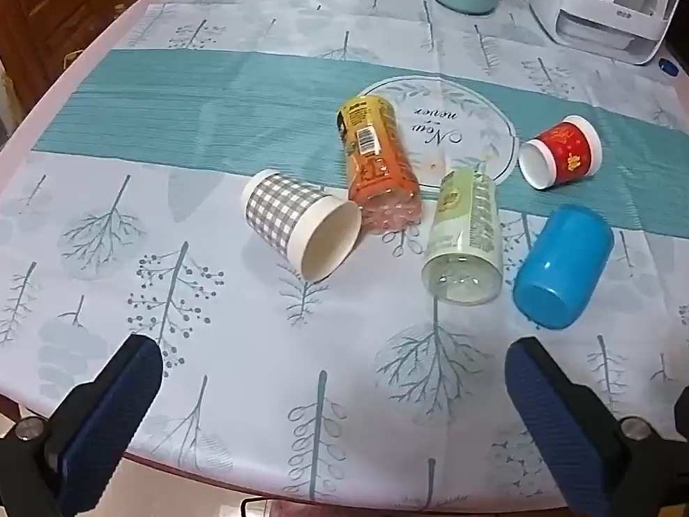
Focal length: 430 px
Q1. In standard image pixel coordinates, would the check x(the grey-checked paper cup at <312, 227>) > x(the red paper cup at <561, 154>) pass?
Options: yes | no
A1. no

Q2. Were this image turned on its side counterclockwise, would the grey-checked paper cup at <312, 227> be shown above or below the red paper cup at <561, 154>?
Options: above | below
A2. below

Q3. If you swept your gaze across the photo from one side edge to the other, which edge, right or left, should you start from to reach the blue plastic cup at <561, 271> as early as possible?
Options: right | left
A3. right

